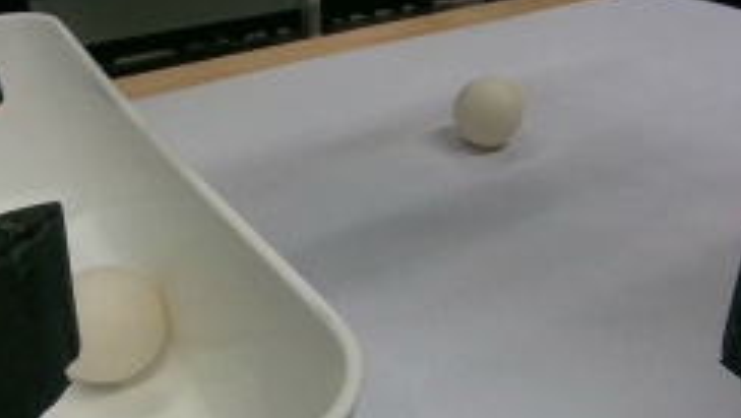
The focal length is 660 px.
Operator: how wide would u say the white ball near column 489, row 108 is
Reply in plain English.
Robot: Maybe 36 millimetres.
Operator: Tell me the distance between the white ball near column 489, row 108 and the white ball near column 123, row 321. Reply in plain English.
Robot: Somewhere around 233 millimetres.
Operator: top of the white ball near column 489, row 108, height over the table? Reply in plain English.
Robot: Its top is 38 millimetres up.
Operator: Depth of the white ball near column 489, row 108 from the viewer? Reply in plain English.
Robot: The camera is 373 millimetres from the white ball near column 489, row 108.
